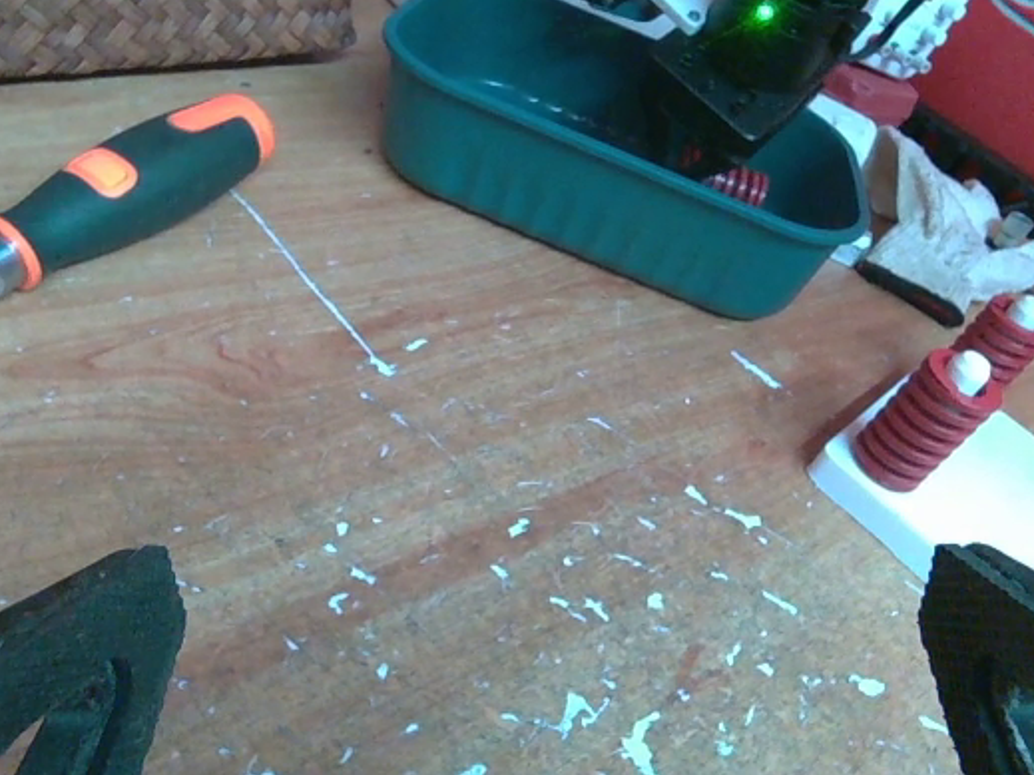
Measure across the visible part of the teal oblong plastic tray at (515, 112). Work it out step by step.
True size ≈ 21.1 cm
Opposite edges: (389, 52), (842, 244)
Size in the image = √((842 - 389)² + (244 - 52)²) = 492 px
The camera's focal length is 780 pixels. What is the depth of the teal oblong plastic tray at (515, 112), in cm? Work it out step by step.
Depth = focal length × true size / size in the image = 780 × 21.1 / 492 = 33.5 cm
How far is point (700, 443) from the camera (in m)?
0.308
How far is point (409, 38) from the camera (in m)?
0.375
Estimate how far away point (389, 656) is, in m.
0.208
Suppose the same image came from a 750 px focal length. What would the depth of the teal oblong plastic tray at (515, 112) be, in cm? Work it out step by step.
Depth = focal length × true size / size in the image = 750 × 21.1 / 492 = 32.2 cm
